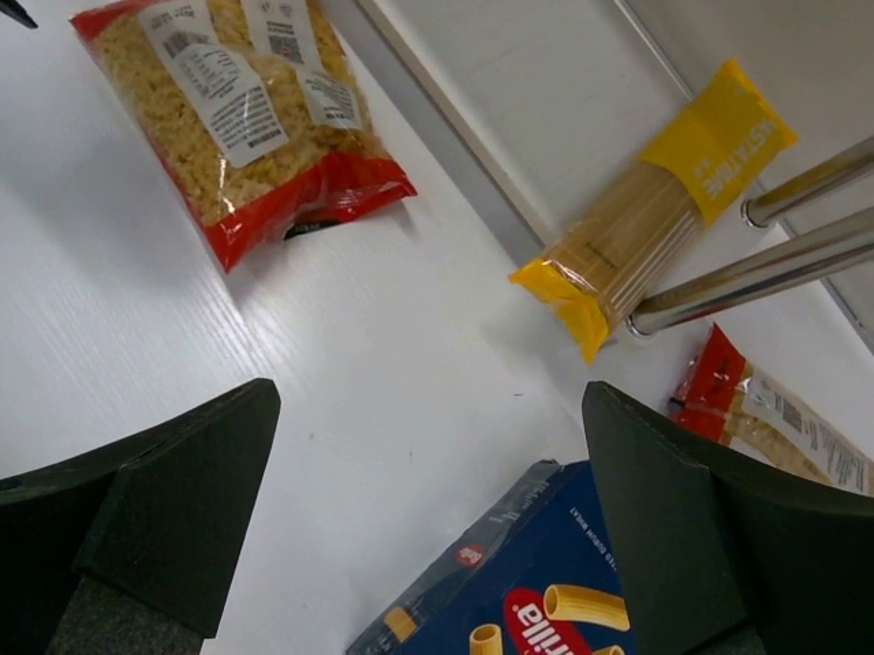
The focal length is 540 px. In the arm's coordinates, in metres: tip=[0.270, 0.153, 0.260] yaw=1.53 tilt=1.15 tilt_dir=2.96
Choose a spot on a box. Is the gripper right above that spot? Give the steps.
Box: pixel (526, 583)
Going straight down, the gripper lands at: (339, 435)
Offset right in the image: about 0.111 m
Offset up in the image: about -0.090 m
Image right, in the arm's axes = (cos(yaw), sin(yaw)) = (cos(1.53), sin(1.53)) = (0.041, 0.999)
Image up, in the arm's axes = (-sin(yaw), cos(yaw)) = (-0.999, 0.041)
Move = offset right * image right + offset up * image up = 0.111 * (0.041, 0.999) + (-0.090) * (-0.999, 0.041) = (0.094, 0.107) m
Target = tip + move = (0.270, 0.153) + (0.094, 0.107) = (0.364, 0.260) m
Distance to move = sqrt(0.094^2 + 0.107^2) = 0.142 m
Lined up (within 0.02 m)? 0.142 >= 0.02, so no
